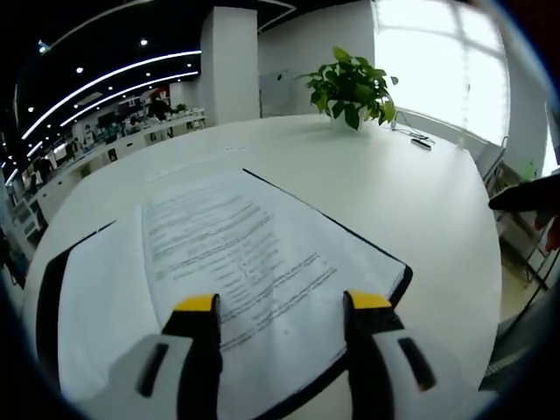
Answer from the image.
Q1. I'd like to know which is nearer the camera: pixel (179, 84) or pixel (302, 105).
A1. I'd say pixel (302, 105).

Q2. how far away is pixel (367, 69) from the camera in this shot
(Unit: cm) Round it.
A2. Approximately 51 cm.

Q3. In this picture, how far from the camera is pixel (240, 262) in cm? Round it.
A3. Somewhere near 15 cm.

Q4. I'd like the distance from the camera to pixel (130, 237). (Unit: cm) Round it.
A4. Its depth is about 17 cm.

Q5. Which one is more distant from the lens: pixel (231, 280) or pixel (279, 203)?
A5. Pixel (279, 203) is farther.

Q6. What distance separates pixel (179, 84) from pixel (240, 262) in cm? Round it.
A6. About 709 cm apart.

